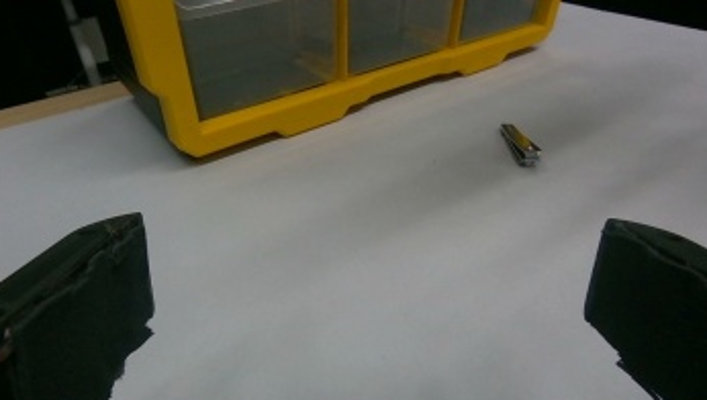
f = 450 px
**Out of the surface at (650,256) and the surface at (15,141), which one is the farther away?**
the surface at (15,141)

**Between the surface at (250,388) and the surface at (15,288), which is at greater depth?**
the surface at (250,388)

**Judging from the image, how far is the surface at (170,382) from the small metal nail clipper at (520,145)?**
approx. 0.247 meters

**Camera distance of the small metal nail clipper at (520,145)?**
approx. 0.298 meters

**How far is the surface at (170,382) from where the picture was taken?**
approx. 0.168 meters

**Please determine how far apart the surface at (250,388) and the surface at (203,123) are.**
approx. 0.181 meters

